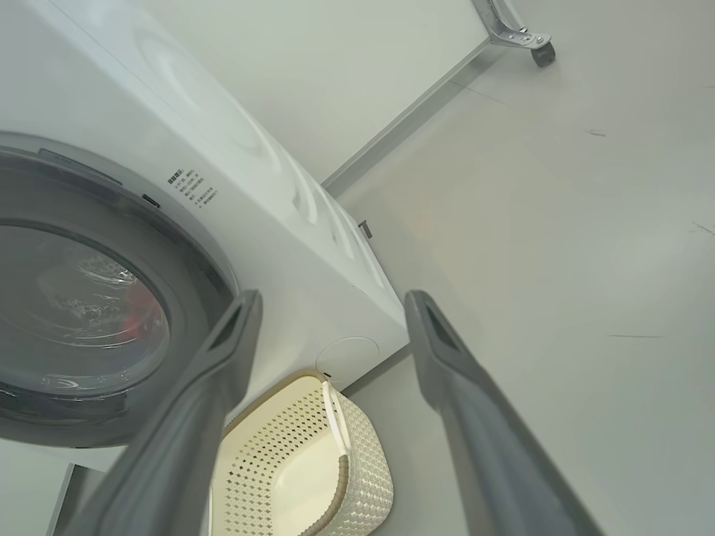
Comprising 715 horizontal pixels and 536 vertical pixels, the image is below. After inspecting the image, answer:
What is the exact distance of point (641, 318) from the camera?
0.446 m

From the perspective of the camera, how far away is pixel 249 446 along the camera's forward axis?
584 millimetres

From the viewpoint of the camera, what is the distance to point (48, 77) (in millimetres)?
268

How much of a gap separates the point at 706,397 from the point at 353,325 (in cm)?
37.8

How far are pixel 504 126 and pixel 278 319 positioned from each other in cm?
63.2

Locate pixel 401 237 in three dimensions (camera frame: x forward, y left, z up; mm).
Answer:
(794, -92, 64)

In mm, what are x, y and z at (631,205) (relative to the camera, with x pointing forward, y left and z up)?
(532, -374, 86)

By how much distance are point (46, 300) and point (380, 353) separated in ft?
1.589

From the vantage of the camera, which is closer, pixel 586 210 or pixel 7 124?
pixel 7 124

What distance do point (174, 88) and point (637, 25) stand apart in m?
0.843

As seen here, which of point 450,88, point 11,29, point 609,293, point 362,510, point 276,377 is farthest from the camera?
point 450,88

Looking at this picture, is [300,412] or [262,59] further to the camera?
[262,59]

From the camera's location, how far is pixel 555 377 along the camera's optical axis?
0.462 meters

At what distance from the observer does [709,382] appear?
0.375 metres

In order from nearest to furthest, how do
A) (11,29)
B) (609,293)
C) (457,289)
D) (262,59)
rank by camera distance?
(11,29) < (609,293) < (457,289) < (262,59)

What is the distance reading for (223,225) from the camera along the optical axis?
0.387 meters

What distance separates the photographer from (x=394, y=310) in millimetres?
552

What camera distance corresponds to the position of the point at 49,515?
95.1cm

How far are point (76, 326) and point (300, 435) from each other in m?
0.386

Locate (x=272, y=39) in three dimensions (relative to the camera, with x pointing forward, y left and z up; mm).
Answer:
(771, 182, 496)

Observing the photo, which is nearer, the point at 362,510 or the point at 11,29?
the point at 11,29

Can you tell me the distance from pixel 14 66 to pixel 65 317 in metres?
0.352

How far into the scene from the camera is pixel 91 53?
0.274 metres
